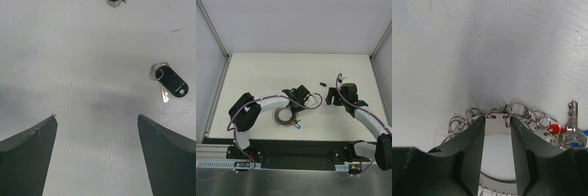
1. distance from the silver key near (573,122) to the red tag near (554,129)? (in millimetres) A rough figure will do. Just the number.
19
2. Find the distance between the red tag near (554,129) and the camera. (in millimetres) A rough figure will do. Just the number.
154
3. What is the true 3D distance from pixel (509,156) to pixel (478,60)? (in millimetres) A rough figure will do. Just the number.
118
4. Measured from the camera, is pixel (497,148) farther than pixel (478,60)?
Yes.
